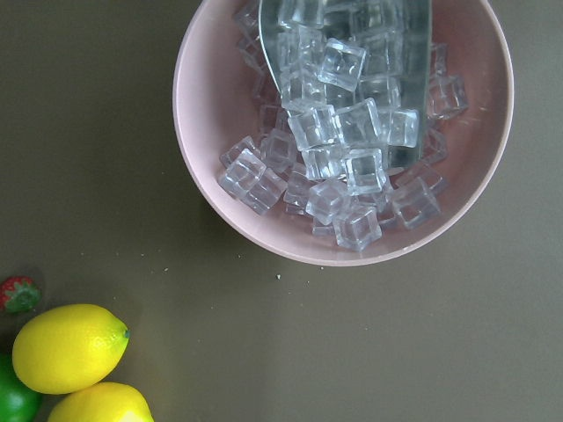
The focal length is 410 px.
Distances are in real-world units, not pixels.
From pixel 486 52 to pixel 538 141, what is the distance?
0.120 meters

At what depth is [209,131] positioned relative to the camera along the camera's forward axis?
0.288 m

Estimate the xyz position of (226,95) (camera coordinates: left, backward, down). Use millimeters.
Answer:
(42, -304, -85)

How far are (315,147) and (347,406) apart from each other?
230 mm

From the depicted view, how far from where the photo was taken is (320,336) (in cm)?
34.8

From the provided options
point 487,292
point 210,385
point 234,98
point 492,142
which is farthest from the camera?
point 210,385

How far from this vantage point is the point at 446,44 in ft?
0.904

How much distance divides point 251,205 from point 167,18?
189 millimetres

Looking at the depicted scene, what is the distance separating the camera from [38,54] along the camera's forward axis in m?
0.361

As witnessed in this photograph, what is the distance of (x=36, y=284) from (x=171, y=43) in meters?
0.248

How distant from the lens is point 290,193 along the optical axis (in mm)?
290

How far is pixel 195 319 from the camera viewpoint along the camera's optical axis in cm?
35.8

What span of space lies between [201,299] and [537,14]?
1.184ft

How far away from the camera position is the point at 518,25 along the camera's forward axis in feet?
1.057

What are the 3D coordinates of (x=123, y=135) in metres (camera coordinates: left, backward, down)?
(0.140, -0.357, -0.065)

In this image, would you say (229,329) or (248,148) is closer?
(248,148)

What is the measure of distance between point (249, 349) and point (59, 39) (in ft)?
1.053

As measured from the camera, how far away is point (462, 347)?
0.337 m

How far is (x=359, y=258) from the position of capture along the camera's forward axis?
247mm

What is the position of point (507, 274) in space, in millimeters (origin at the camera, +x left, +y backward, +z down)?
(-183, -332, 53)

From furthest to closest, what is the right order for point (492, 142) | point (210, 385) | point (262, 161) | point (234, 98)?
point (210, 385) > point (234, 98) > point (262, 161) > point (492, 142)

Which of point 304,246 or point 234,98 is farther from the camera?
point 234,98

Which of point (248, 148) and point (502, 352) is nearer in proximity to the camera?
point (248, 148)
